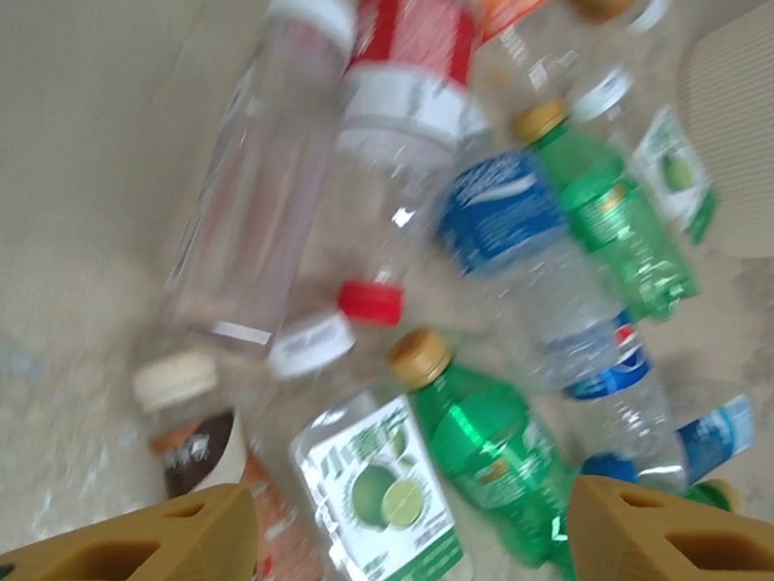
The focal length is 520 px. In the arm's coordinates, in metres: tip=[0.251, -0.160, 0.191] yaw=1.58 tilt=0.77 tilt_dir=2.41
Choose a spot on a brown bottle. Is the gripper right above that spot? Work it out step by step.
Brown bottle: pixel (204, 424)
Spot straight below the gripper: (222, 421)
Gap right in the image ≈ -0.007 m
Gap up in the image ≈ -0.001 m
Image right, in the arm's axes = (cos(yaw), sin(yaw)) = (cos(1.58), sin(1.58)) = (-0.009, 1.000)
Image up, in the arm's axes = (-sin(yaw), cos(yaw)) = (-1.000, -0.009)
Move = gap right × image right + gap up × image up = -0.007 × (-0.009, 1.000) + (-0.001) × (-1.000, -0.009) = (0.001, -0.007) m
New position = tip + move = (0.251, -0.160) + (0.001, -0.007) = (0.252, -0.167) m
Distance to move = √(0.001² + (-0.007)²) = 0.007 m
Lined up (within 0.02 m)? 0.007 < 0.02, so yes
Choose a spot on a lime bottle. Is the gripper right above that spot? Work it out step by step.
Lime bottle: pixel (383, 510)
Spot straight below the gripper: (222, 421)
Gap right in the image ≈ 0.072 m
Gap up in the image ≈ -0.044 m
Image right, in the arm's axes = (cos(yaw), sin(yaw)) = (cos(1.58), sin(1.58)) = (-0.009, 1.000)
Image up, in the arm's axes = (-sin(yaw), cos(yaw)) = (-1.000, -0.009)
Move = gap right × image right + gap up × image up = 0.072 × (-0.009, 1.000) + (-0.044) × (-1.000, -0.009) = (0.043, 0.072) m
New position = tip + move = (0.251, -0.160) + (0.043, 0.072) = (0.294, -0.088) m
Distance to move = √(0.043² + 0.072²) = 0.084 m
Lined up (within 0.02 m)? 0.084 ≥ 0.02, so no
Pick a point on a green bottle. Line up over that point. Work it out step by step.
Green bottle: pixel (495, 457)
Spot straight below the gripper: (222, 421)
Gap right in the image ≈ 0.125 m
Gap up in the image ≈ -0.022 m
Image right, in the arm's axes = (cos(yaw), sin(yaw)) = (cos(1.58), sin(1.58)) = (-0.009, 1.000)
Image up, in the arm's axes = (-sin(yaw), cos(yaw)) = (-1.000, -0.009)
Move = gap right × image right + gap up × image up = 0.125 × (-0.009, 1.000) + (-0.022) × (-1.000, -0.009) = (0.021, 0.125) m
New position = tip + move = (0.251, -0.160) + (0.021, 0.125) = (0.272, -0.035) m
Distance to move = √(0.021² + 0.125²) = 0.127 m
Lined up to begin with (within 0.02 m)? 0.127 ≥ 0.02, so no
